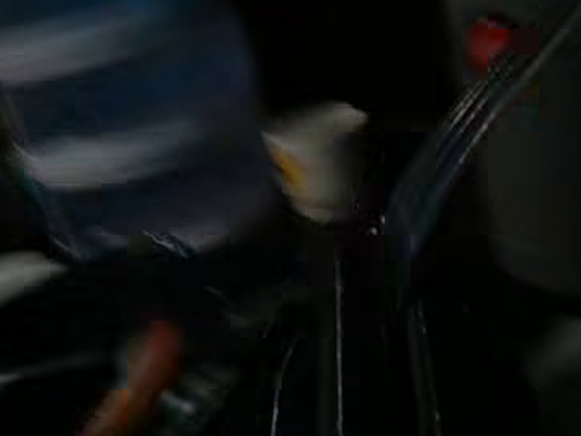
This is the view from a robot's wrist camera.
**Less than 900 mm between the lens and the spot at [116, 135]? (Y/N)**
Y.

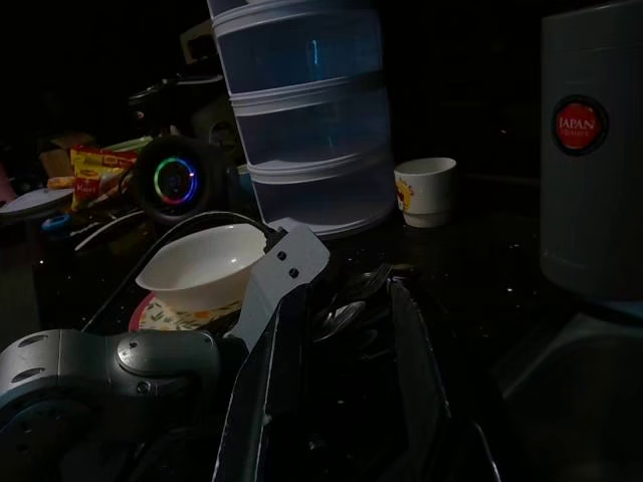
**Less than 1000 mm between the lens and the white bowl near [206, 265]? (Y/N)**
Y.

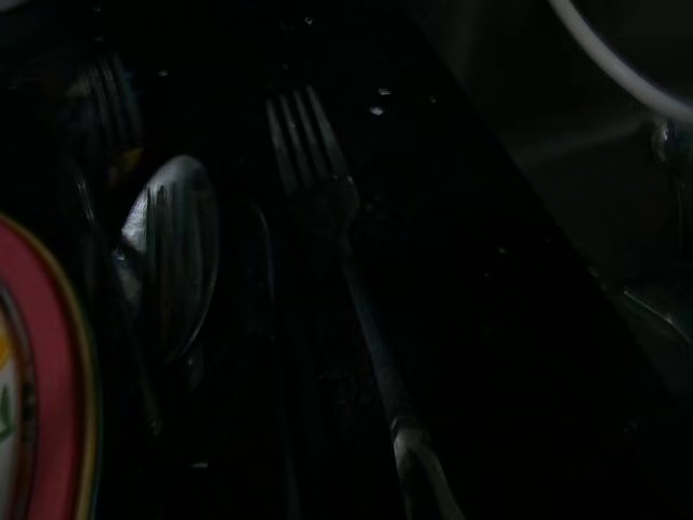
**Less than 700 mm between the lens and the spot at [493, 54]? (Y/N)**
Y.

